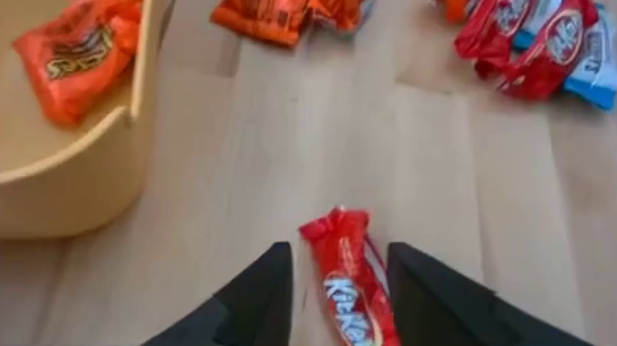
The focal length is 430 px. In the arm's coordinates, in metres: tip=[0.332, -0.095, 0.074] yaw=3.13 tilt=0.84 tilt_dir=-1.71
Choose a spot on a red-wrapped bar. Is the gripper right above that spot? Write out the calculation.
Red-wrapped bar: at (357, 324)
Where the gripper would land: (301, 319)
Gap right in the picture ≈ 0.019 m
Gap up in the picture ≈ -0.005 m
Picture right, in the arm's axes = (cos(yaw), sin(yaw)) = (cos(3.13), sin(3.13)) = (-1.000, 0.012)
Picture up, in the arm's axes = (-sin(yaw), cos(yaw)) = (-0.012, -1.000)
Move = gap right × picture right + gap up × picture up = 0.019 × (-1.000, 0.012) + (-0.005) × (-0.012, -1.000) = (-0.019, 0.005) m
New position = tip + move = (0.332, -0.095) + (-0.019, 0.005) = (0.313, -0.090) m
Distance to move = √((-0.019)² + 0.005²) = 0.01965 m
Lined up (within 0.02 m)? 0.01965 < 0.02, so yes
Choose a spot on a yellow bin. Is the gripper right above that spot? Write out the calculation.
Yellow bin: at (36, 195)
Where the gripper would land: (301, 319)
Gap right in the picture ≈ -0.086 m
Gap up in the picture ≈ 0.022 m
Picture right, in the arm's axes = (cos(yaw), sin(yaw)) = (cos(3.13), sin(3.13)) = (-1.000, 0.012)
Picture up, in the arm's axes = (-sin(yaw), cos(yaw)) = (-0.012, -1.000)
Move = gap right × picture right + gap up × picture up = -0.086 × (-1.000, 0.012) + 0.022 × (-0.012, -1.000) = (0.086, -0.023) m
New position = tip + move = (0.332, -0.095) + (0.086, -0.023) = (0.418, -0.118) m
Distance to move = √(0.086² + (-0.023)²) = 0.089 m
Lined up (within 0.02 m)? 0.089 ≥ 0.02, so no
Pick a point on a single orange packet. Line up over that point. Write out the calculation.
Single orange packet: at (75, 53)
Where the gripper would land: (301, 319)
Gap right in the picture ≈ -0.109 m
Gap up in the picture ≈ 0.114 m
Picture right, in the arm's axes = (cos(yaw), sin(yaw)) = (cos(3.13), sin(3.13)) = (-1.000, 0.012)
Picture up, in the arm's axes = (-sin(yaw), cos(yaw)) = (-0.012, -1.000)
Move = gap right × picture right + gap up × picture up = -0.109 × (-1.000, 0.012) + 0.114 × (-0.012, -1.000) = (0.108, -0.115) m
New position = tip + move = (0.332, -0.095) + (0.108, -0.115) = (0.440, -0.210) m
Distance to move = √(0.108² + (-0.115)²) = 0.158 m
Lined up before the move (within 0.02 m)? 0.158 ≥ 0.02, so no
